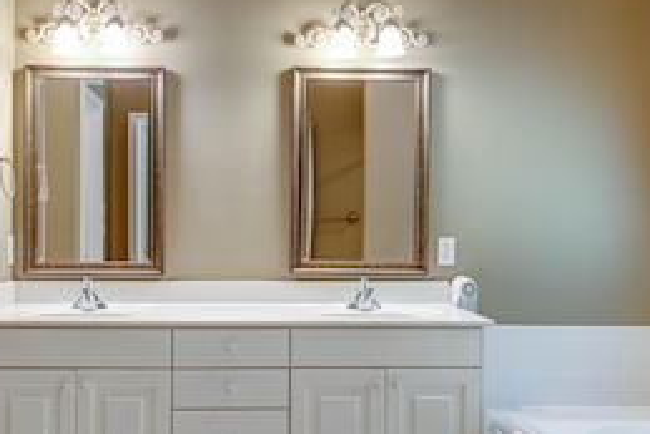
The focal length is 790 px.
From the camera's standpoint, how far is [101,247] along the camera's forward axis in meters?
3.11

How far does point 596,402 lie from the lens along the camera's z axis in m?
3.35

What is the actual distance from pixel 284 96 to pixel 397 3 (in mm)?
599

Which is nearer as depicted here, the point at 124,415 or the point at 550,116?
the point at 124,415

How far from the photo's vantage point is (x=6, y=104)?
2.98m

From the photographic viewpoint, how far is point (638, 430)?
2.96 metres

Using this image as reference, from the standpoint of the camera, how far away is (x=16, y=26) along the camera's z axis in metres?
3.06

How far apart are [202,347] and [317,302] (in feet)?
2.16

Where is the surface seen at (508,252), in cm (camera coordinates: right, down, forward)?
(73, 14, 335)

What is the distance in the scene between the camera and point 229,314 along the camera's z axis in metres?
2.94

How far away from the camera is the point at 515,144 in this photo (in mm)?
3363

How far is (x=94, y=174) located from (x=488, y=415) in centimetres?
177

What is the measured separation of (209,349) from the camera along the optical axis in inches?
107

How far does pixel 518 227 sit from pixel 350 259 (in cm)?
71

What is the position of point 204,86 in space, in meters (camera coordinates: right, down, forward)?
(-0.50, -0.53, 3.19)

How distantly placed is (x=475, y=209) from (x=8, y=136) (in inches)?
74.9

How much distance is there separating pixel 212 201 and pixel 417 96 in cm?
94

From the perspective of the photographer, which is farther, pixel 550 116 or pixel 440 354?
pixel 550 116

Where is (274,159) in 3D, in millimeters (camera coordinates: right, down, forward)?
(-215, -235, 3238)

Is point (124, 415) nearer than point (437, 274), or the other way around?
point (124, 415)

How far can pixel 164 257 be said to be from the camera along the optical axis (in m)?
3.16
